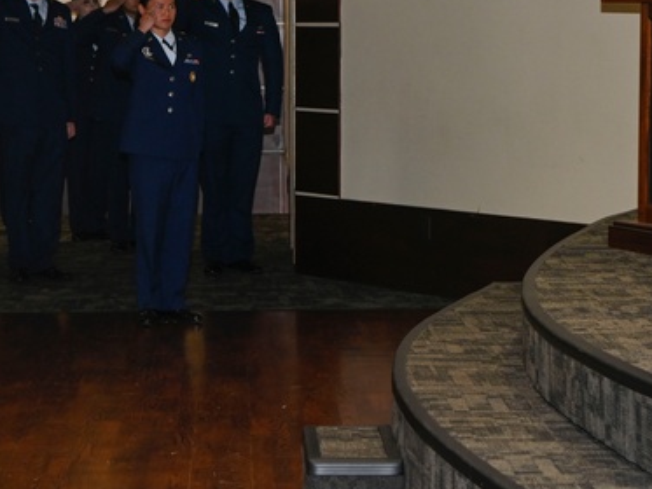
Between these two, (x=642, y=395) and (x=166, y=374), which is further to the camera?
(x=166, y=374)

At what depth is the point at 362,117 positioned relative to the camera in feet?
28.4

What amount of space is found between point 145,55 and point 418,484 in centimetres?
329

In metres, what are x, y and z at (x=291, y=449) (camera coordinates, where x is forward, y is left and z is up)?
(5.10, 0.10, -0.60)

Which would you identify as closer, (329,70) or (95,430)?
(95,430)

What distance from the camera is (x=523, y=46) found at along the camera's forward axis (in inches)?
302

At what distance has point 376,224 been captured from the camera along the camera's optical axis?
857 cm

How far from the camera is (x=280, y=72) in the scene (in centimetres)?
897

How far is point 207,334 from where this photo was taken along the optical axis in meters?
7.06

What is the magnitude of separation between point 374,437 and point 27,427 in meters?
1.35

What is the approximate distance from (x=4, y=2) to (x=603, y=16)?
289cm

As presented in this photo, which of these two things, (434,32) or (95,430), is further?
(434,32)

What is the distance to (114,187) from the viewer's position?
989 centimetres

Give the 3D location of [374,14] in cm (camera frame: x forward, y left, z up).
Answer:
(852, -24, 114)

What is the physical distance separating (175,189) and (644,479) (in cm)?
388

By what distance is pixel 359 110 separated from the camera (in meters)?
8.68

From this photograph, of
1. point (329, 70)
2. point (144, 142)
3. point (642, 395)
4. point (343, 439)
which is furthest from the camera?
point (329, 70)

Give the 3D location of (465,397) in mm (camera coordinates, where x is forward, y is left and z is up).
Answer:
(4441, -353, -387)

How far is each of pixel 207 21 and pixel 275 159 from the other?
359 cm

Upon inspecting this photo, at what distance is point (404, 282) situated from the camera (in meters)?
8.42

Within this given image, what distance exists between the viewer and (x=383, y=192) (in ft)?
28.0

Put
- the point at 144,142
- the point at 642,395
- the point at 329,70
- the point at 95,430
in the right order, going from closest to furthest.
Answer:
the point at 642,395, the point at 95,430, the point at 144,142, the point at 329,70

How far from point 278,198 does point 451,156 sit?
4239 millimetres
